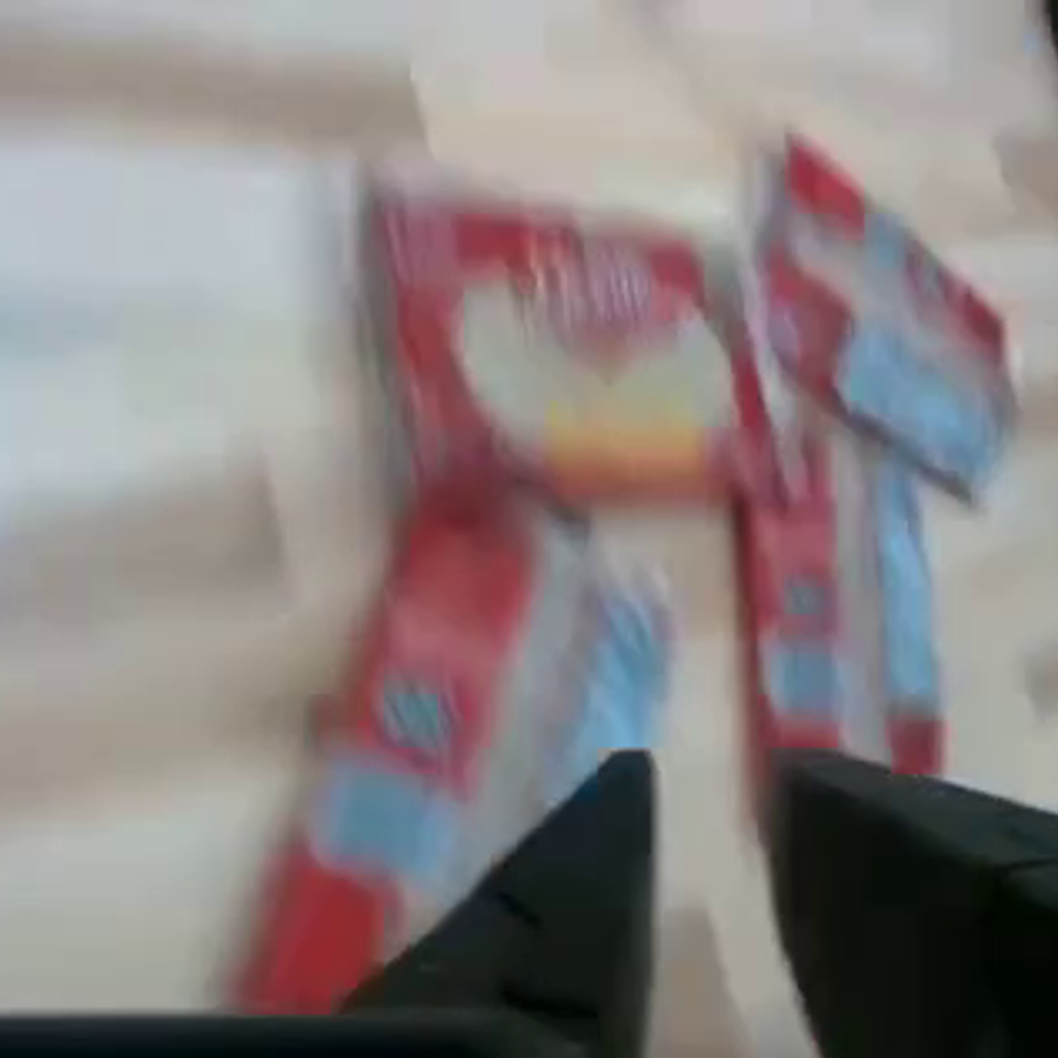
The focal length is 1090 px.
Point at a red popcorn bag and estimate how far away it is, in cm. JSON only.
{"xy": [555, 315], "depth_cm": 38.6}
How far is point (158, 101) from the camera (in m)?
0.316
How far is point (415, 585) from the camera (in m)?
0.334
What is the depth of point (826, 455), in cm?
45.8
